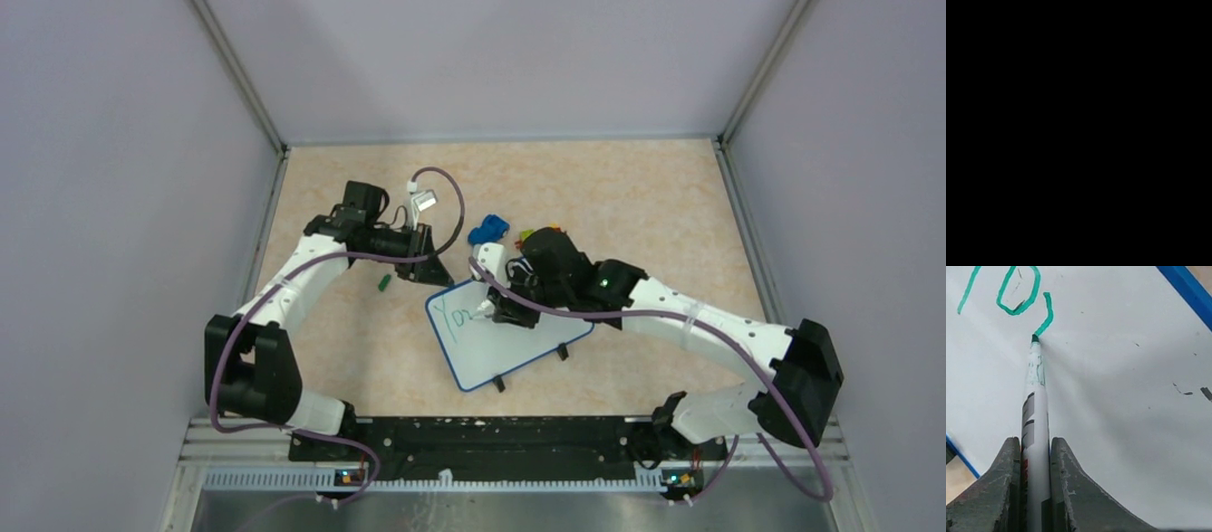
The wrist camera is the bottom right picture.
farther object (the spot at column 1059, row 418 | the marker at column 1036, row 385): The spot at column 1059, row 418
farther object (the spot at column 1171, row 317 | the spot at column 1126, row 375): The spot at column 1126, row 375
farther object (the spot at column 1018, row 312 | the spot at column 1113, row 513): The spot at column 1018, row 312
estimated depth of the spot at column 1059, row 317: 16.5 centimeters
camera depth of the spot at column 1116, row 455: 18.7 centimeters
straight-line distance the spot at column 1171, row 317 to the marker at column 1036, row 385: 5.6 centimeters
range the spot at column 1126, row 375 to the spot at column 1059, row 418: 5.1 centimeters
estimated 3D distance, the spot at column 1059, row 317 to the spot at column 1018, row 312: 2.3 centimeters
